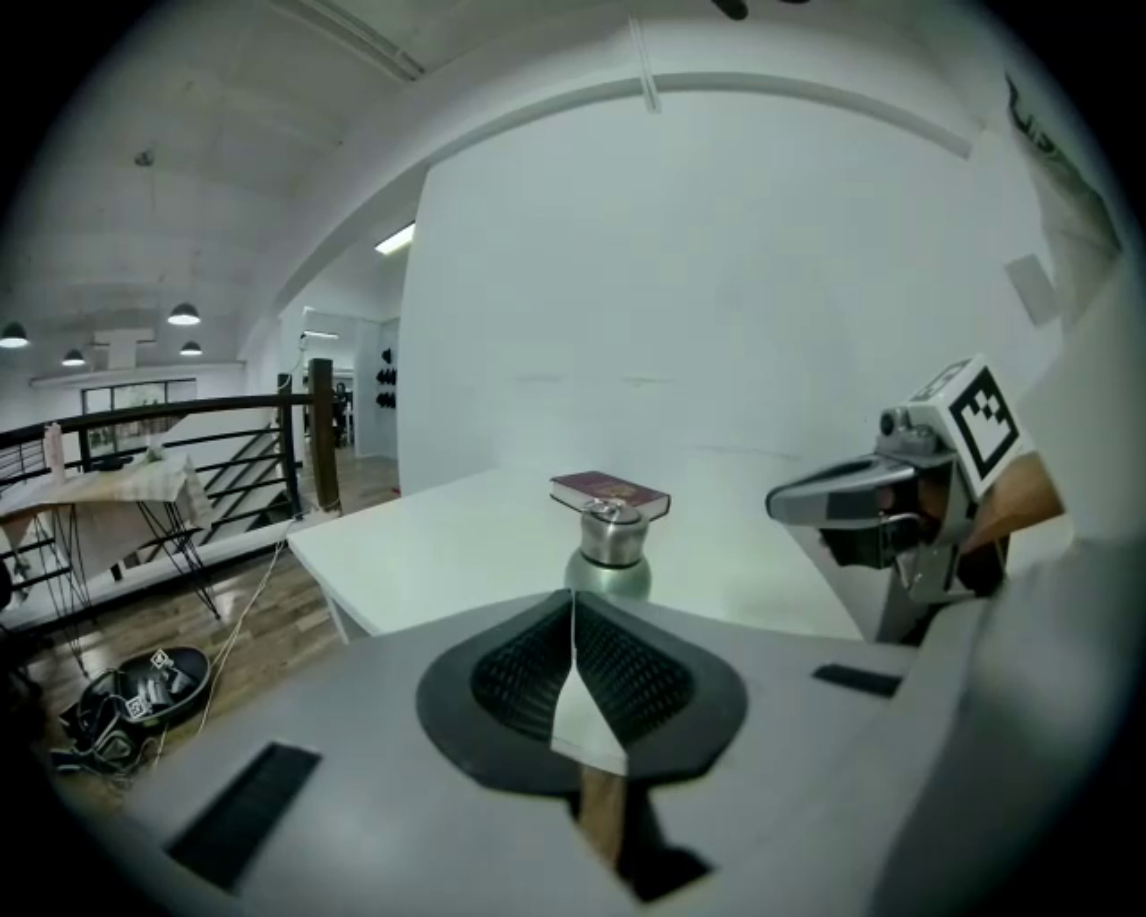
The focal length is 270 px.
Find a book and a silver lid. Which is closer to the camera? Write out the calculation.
Book: pixel (575, 491), depth: about 55.6 cm
Silver lid: pixel (615, 531), depth: about 18.9 cm
Comparison: 18.9 < 55.6
Closer to the camera: silver lid
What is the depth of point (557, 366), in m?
0.75
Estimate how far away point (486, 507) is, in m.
0.55
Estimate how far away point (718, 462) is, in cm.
62.9
